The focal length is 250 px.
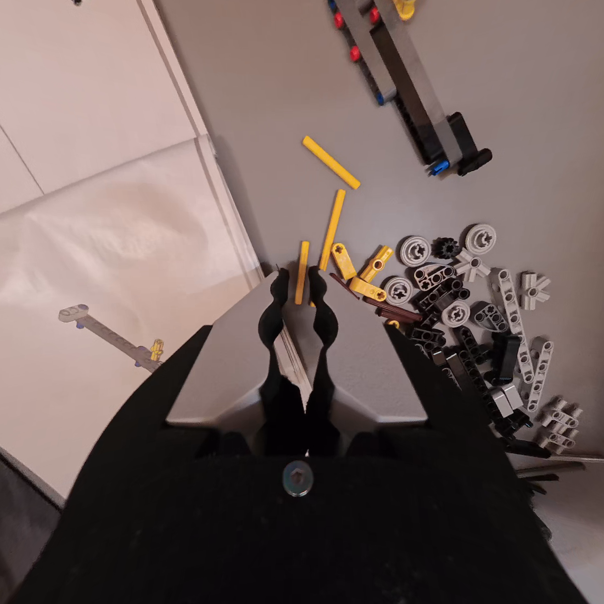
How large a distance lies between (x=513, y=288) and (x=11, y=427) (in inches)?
12.80

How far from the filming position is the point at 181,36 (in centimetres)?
12.7

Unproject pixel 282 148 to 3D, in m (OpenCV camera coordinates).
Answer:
(-0.011, -0.086, 0.141)

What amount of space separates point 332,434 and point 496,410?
0.123 meters

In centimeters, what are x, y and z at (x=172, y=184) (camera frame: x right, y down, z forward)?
(-6.7, -6.1, 13.2)

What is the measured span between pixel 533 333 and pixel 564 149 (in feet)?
0.377

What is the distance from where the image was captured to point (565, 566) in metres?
0.239

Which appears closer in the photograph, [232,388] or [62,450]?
[232,388]

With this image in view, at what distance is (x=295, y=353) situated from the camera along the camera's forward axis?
0.557ft

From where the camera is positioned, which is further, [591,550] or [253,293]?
[591,550]

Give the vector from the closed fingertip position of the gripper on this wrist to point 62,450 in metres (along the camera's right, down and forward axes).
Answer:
(-0.163, 0.116, 0.020)

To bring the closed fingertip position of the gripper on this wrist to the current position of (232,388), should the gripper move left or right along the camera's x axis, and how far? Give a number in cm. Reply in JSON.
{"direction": "left", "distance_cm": 2.0}

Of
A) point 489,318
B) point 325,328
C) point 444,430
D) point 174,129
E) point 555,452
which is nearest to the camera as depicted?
point 444,430

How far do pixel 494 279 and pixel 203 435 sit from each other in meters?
0.184

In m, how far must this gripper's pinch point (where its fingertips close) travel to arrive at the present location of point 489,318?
0.125

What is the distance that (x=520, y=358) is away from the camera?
0.172m

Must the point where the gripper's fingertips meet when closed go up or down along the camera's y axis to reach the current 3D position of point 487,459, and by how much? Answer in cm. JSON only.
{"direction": "down", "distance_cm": 5.0}

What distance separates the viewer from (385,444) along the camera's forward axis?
6.1cm

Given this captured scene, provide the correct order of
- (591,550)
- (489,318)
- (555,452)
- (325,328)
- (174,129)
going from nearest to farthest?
(325,328), (174,129), (489,318), (555,452), (591,550)

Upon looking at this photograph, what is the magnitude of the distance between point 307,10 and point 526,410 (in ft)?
0.951

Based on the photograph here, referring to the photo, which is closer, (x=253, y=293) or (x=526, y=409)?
(x=253, y=293)

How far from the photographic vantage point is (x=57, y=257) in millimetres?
135

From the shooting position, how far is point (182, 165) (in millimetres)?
129

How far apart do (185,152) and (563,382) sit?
0.292 metres

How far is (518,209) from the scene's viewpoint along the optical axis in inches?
6.11

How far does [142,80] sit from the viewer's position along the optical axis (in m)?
0.127

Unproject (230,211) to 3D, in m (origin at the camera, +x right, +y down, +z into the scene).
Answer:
(-0.038, -0.049, 0.136)
